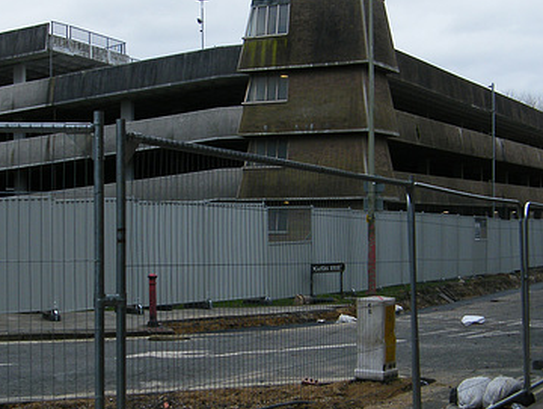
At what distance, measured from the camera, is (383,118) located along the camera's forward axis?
37.0m

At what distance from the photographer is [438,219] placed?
796 centimetres

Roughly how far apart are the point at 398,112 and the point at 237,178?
3468 centimetres

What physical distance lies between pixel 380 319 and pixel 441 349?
4.59 m

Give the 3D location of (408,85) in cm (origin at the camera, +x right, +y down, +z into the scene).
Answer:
(646, -565, 4078)

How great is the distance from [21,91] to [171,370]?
39.8 meters

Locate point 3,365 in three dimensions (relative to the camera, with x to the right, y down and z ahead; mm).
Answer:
(-1608, 969, 5034)

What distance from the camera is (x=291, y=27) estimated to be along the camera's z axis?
37.4 metres

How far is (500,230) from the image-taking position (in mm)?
8911

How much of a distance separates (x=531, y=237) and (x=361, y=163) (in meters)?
27.3

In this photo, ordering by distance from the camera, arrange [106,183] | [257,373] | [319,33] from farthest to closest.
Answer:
[319,33] > [257,373] > [106,183]

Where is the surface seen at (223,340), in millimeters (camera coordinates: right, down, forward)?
(-274, 782, 4889)

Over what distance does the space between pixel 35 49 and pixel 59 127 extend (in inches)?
1671

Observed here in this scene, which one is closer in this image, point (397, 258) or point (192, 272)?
point (192, 272)

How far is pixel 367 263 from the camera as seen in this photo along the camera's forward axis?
648cm

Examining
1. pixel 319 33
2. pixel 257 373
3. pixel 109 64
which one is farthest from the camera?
pixel 109 64

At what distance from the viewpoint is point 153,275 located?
4.39m

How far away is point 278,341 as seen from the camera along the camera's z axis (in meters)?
5.32

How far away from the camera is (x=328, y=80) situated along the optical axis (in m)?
36.8

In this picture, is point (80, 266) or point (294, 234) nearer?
point (80, 266)

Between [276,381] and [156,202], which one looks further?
[276,381]

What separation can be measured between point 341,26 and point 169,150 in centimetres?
3337

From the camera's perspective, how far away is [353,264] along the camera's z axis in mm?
6189
